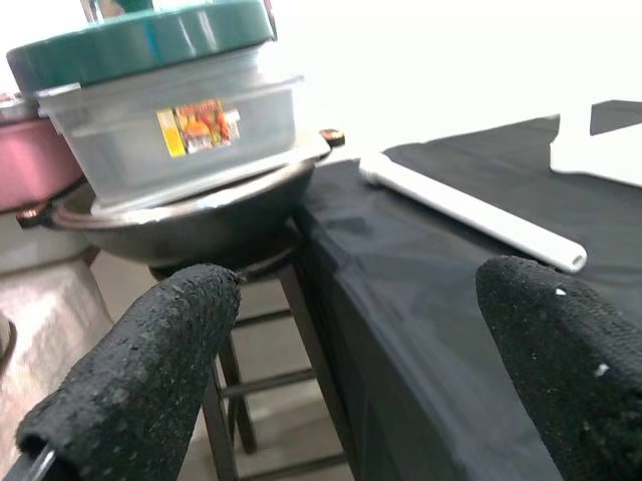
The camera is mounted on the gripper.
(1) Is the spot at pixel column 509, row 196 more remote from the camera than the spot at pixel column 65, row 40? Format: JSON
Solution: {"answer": true}
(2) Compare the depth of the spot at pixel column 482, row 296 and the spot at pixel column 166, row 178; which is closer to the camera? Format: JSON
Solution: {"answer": "spot at pixel column 482, row 296"}
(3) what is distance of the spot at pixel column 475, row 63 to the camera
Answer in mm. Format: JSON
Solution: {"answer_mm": 815}
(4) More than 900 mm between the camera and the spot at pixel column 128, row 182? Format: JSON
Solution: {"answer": false}
